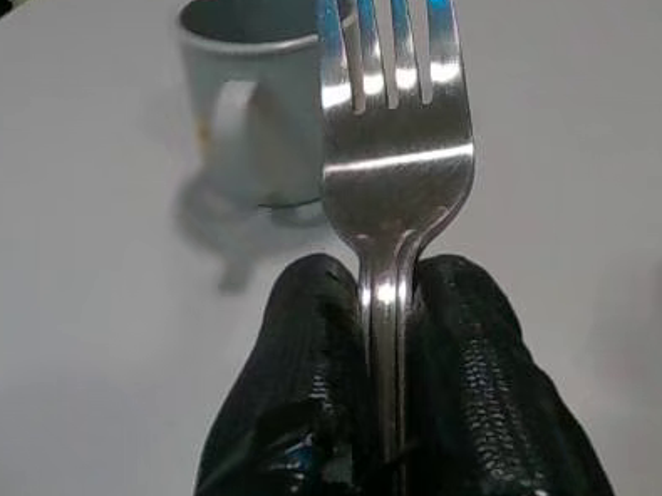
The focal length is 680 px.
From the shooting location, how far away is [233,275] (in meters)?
0.284

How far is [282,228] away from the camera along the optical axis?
30.2 cm

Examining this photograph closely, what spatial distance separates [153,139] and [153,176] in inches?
1.37

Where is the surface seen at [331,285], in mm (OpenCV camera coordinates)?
(0, 5, 86)

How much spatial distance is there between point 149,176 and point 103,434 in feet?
0.493

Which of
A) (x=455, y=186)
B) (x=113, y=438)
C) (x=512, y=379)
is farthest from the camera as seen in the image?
(x=113, y=438)

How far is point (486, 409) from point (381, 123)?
6.3 cm

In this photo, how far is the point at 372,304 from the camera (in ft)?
0.309

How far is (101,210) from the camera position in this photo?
324 millimetres

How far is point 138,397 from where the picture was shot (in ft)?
0.786

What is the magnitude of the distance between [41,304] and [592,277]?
22.2 cm

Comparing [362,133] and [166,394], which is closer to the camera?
[362,133]

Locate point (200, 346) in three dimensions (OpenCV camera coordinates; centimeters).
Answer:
(-4.9, 3.7, 25.6)

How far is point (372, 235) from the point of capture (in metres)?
0.105

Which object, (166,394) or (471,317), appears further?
(166,394)

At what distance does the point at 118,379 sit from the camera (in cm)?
24.6

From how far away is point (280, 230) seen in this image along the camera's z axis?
0.987ft
